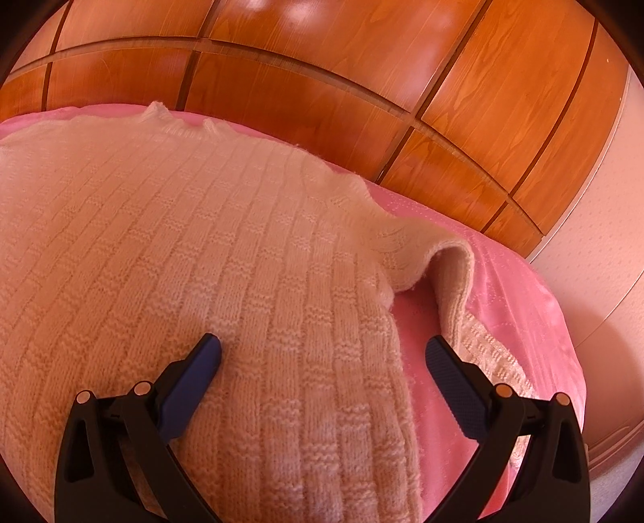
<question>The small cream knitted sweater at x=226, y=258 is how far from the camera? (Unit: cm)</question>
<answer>13.9</answer>
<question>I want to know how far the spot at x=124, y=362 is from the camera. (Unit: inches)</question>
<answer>3.1</answer>
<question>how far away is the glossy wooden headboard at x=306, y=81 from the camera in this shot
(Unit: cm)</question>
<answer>31.7</answer>
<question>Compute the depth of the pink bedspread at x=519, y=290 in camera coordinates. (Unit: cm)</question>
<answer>40.1</answer>
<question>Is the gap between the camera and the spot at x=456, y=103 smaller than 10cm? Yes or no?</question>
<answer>no</answer>
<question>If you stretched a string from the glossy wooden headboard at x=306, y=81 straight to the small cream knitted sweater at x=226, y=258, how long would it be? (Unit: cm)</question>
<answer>34.3</answer>
